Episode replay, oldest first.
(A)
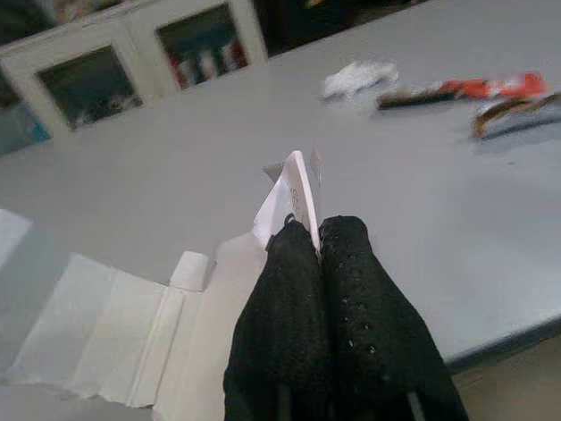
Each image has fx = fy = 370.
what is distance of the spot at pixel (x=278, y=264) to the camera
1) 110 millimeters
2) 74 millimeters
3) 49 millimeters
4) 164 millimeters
2
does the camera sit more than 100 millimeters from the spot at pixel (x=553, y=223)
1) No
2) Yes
2
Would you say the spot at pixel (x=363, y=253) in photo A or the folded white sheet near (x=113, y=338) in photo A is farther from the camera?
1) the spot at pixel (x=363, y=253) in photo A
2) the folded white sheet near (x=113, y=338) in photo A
2
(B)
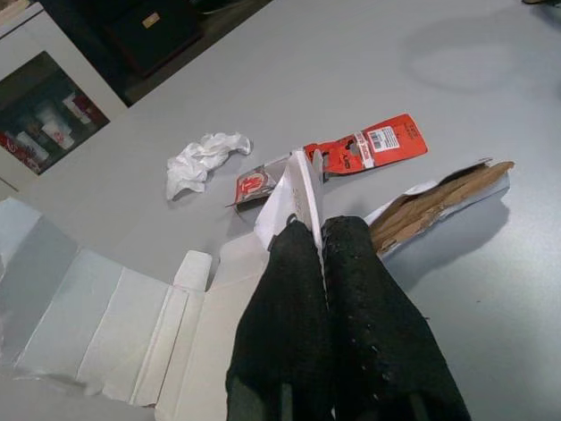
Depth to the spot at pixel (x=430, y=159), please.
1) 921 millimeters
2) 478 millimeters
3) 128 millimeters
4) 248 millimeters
4
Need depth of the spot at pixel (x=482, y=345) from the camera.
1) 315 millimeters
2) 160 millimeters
2
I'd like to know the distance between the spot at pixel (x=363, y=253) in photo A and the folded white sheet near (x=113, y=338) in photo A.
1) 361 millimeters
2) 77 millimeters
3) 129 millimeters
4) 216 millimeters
3
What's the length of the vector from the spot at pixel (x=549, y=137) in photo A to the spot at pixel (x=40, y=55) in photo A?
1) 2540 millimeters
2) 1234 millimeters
2
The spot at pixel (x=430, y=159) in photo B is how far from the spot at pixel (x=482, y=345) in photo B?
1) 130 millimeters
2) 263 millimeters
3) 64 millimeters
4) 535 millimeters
1
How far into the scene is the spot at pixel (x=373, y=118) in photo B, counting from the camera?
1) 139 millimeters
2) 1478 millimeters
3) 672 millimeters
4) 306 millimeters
4
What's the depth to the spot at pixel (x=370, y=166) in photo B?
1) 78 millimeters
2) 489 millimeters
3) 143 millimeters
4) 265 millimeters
4
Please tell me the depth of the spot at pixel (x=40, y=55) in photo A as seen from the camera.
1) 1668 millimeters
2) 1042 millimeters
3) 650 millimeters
2
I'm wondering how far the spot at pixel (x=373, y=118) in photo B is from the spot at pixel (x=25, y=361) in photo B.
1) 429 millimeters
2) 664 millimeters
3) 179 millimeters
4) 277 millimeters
4
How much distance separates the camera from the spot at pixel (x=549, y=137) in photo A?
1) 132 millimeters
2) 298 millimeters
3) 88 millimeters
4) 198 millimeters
2
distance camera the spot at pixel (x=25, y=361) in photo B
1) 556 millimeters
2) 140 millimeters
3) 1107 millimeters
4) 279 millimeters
2
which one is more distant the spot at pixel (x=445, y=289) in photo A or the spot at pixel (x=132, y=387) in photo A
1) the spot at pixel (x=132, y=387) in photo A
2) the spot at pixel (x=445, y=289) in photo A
2
